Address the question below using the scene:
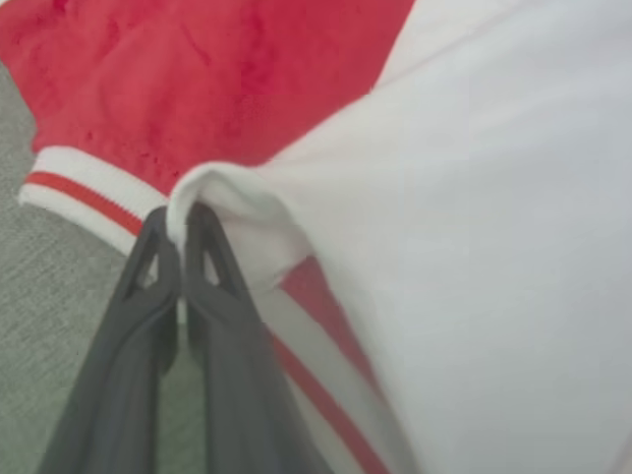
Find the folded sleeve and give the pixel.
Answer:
(264, 221)

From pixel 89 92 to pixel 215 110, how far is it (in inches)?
1.47

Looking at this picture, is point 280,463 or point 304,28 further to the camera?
point 304,28

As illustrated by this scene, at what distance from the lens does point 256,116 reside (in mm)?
136

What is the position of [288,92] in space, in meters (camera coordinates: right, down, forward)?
(-0.007, -0.041, 0.139)

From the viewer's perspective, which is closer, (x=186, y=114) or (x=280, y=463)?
(x=280, y=463)

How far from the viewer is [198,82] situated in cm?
13.3

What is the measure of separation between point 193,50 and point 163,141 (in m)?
0.03

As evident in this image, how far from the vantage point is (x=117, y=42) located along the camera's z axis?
141 mm

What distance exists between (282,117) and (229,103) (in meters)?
0.01

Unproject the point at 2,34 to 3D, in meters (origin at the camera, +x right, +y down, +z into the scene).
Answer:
(-0.103, -0.067, 0.144)

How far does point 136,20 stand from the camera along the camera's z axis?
14.5 cm

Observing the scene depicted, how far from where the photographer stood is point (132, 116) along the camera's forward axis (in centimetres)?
12.8

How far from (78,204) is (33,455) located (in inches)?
2.29

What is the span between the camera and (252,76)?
0.14 meters

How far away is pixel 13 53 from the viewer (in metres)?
0.14

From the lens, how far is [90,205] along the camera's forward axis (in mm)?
118
